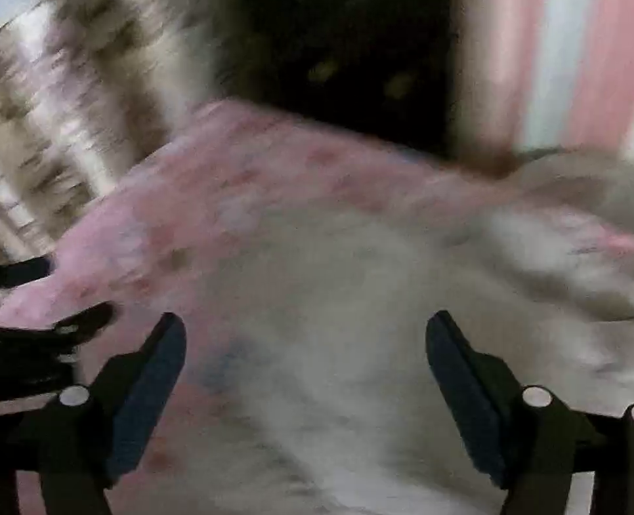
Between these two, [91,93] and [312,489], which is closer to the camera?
[312,489]

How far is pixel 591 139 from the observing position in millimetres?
669

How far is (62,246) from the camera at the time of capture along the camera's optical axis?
40.6cm

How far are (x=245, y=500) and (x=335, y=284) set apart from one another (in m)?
0.19

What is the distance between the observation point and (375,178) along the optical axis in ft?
1.35

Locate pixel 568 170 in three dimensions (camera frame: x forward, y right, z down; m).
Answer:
(0.676, 0.502, -0.157)

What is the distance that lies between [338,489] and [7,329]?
0.709 ft

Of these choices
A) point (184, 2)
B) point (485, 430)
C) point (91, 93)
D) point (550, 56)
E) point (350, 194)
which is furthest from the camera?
point (550, 56)

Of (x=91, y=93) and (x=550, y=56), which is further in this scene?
(x=550, y=56)

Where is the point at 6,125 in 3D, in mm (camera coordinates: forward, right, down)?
(460, -480, -186)

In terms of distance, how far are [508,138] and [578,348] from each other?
69.1 centimetres

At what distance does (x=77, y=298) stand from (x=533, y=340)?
0.41 metres

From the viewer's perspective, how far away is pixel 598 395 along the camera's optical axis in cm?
21.1

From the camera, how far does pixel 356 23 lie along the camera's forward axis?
444 millimetres

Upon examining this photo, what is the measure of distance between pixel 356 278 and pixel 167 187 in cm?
25.3

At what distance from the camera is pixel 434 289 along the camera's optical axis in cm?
29.1

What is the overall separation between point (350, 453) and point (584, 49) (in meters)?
0.74

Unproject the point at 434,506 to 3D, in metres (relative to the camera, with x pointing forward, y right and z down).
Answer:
(0.202, 0.070, 0.152)

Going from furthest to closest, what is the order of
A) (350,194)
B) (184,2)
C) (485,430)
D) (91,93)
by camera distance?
(184,2) > (91,93) > (350,194) > (485,430)

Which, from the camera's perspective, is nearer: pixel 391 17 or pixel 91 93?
pixel 391 17

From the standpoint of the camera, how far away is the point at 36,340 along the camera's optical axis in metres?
0.19

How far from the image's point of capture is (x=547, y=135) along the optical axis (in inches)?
28.76

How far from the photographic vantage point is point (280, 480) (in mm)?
247
